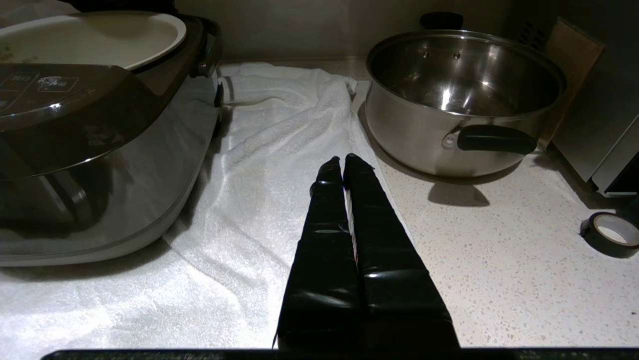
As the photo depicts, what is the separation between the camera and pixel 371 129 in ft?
1.507

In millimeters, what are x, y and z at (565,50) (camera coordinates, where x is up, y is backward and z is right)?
(169, -408, 312)

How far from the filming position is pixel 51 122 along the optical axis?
208 mm

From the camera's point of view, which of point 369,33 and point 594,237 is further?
point 369,33

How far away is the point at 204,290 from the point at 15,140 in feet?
0.631

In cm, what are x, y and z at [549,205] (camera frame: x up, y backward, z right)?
(-2.8, -38.8, 27.6)

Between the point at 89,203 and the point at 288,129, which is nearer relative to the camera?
the point at 89,203

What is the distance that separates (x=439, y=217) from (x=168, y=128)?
1.003 feet

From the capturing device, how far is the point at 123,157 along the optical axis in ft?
0.819

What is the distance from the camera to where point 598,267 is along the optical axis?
33.3cm

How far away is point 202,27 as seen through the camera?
15.66 inches

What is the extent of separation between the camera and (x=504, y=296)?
0.312 m

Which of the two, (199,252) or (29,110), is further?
(199,252)

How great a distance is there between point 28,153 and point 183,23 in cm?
24.2

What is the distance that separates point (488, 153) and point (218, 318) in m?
0.337

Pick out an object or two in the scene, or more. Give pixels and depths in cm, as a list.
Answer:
- tabletop (498, 260): 33.9 cm

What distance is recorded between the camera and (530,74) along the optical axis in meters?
0.434

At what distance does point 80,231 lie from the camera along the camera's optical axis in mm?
270
